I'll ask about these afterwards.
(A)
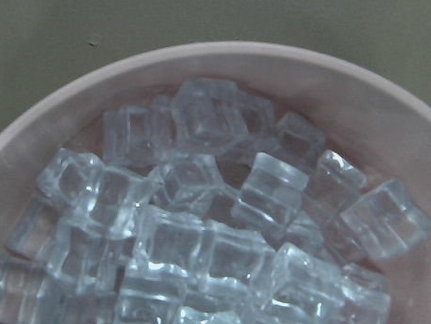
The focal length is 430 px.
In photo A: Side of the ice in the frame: right.
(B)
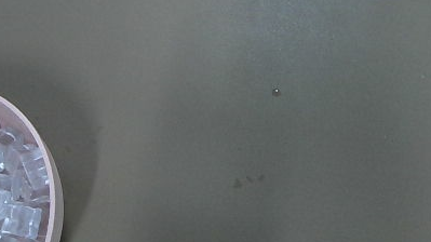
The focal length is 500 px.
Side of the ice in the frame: left.
